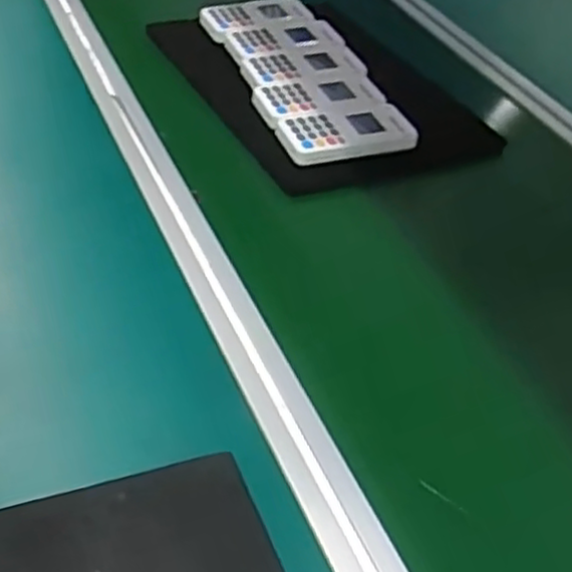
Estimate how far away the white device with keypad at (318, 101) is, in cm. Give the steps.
Edge pixels: (256, 110), (372, 84)
Actual span ≈ 11.9 cm
Span in the image = sqrt((372 - 256)^2 + (110 - 84)^2) = 119 px
Focal length ≈ 730 px
Depth = focal length * actual span / span in the image = 730 * 11.9 / 119 = 73.0 cm
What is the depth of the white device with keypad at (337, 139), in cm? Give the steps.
Edge pixels: (280, 144), (412, 124)
Actual span ≈ 12.7 cm
Span in the image = sqrt((412 - 280)^2 + (144 - 124)^2) = 134 px
Depth = focal length * actual span / span in the image = 730 * 12.7 / 134 = 69.2 cm
